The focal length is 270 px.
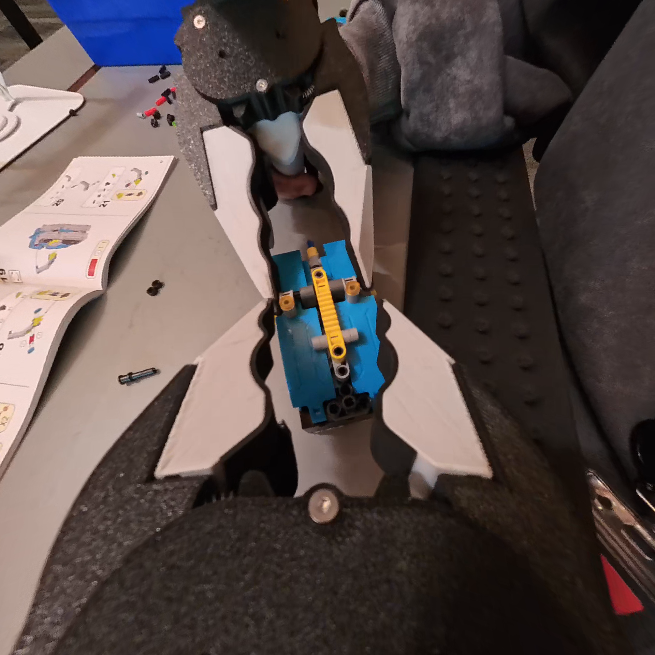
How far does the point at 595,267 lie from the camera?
0.536ft

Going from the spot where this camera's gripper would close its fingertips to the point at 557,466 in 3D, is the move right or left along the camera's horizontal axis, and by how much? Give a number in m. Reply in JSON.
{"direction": "right", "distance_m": 0.122}

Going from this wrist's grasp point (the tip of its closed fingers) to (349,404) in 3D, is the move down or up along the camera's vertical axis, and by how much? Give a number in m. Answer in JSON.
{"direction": "down", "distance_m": 0.053}

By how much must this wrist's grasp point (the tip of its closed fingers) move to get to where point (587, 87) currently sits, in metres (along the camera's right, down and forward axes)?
(0.178, -0.150, 0.035)

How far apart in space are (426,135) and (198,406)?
286mm

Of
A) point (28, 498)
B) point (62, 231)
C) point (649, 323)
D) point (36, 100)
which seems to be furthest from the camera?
point (36, 100)

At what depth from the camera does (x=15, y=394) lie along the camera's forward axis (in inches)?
7.75

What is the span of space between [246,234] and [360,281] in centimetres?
6.7

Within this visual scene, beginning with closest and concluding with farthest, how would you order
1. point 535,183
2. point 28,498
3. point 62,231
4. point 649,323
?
point 649,323
point 28,498
point 535,183
point 62,231

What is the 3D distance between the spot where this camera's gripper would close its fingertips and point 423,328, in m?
0.076

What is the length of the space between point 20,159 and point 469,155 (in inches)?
20.64

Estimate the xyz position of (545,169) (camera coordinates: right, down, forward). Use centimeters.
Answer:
(17.3, -12.6, 21.8)

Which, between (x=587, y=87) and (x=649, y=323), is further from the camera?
(x=587, y=87)

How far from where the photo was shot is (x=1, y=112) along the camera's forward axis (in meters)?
0.379

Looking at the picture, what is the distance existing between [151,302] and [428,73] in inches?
11.39

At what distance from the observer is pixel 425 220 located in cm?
23.2

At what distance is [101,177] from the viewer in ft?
1.019

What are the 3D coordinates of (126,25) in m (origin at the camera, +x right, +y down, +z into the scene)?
(-0.283, -0.425, 0.386)

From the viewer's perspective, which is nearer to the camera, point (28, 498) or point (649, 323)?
point (649, 323)

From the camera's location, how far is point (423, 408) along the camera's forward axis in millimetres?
76

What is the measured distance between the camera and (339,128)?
14.1 centimetres

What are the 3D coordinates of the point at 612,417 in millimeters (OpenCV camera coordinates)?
(152, 48, 146)

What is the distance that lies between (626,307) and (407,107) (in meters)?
0.217

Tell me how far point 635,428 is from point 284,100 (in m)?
0.248

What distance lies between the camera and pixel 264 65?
13.7 cm

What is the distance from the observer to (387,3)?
20.4cm

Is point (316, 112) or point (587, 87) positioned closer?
point (316, 112)
